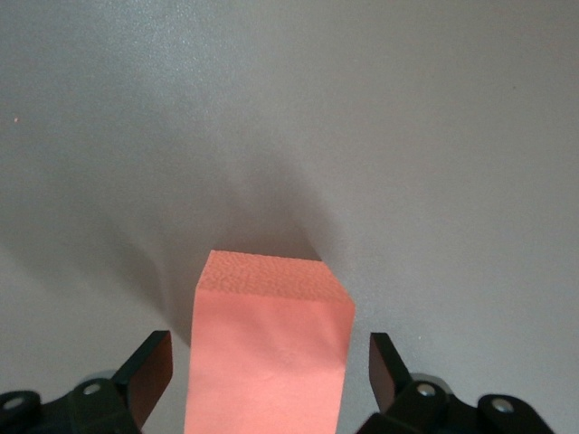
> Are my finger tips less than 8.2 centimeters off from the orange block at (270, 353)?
Yep.
